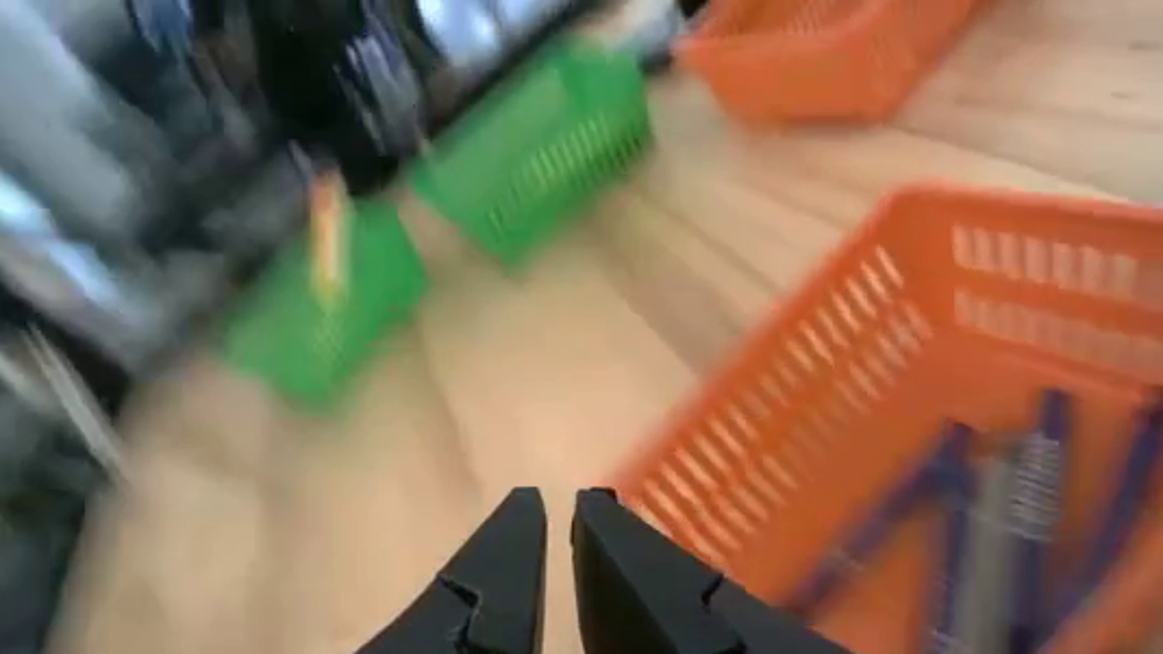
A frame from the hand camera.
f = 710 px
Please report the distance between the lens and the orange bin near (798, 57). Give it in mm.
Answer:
325
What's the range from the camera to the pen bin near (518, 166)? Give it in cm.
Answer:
41.9
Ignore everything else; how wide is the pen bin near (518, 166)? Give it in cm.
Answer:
14.3
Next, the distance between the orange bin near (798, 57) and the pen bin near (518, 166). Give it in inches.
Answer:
6.3
